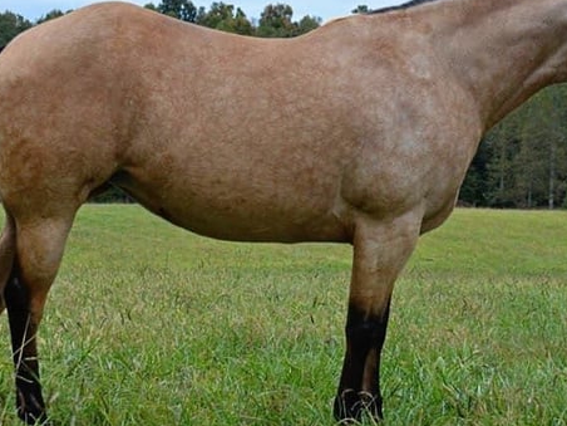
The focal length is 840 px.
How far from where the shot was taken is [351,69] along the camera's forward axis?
14.8 feet

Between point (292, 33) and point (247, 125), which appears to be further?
point (292, 33)

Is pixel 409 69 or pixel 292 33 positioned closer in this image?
pixel 409 69

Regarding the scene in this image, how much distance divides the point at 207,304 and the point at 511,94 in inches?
161

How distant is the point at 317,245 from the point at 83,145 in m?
18.6

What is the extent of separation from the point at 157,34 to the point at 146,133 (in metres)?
0.53

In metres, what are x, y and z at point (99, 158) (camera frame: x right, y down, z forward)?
(-0.92, -0.27, 4.23)

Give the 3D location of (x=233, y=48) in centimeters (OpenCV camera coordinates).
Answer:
(-26, -87, 450)

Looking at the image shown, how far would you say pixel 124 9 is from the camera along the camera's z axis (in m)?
4.44

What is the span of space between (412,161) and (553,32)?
120 cm

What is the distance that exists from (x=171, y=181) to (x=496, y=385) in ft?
7.52

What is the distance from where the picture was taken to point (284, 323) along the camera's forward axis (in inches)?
282

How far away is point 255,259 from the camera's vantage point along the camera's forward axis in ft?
59.9

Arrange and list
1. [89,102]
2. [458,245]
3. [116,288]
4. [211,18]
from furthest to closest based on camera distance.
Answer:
1. [458,245]
2. [211,18]
3. [116,288]
4. [89,102]

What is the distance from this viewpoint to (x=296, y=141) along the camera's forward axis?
4.37m

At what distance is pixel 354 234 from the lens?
460cm

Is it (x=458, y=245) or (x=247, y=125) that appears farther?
(x=458, y=245)

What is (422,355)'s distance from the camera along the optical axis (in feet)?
19.7

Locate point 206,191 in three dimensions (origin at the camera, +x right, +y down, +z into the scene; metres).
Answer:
(-0.40, -0.11, 4.37)

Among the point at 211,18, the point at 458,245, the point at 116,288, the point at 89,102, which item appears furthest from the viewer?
the point at 458,245

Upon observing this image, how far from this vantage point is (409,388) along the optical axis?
510 centimetres

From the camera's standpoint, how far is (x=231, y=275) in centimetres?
1236

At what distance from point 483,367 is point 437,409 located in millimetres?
1051
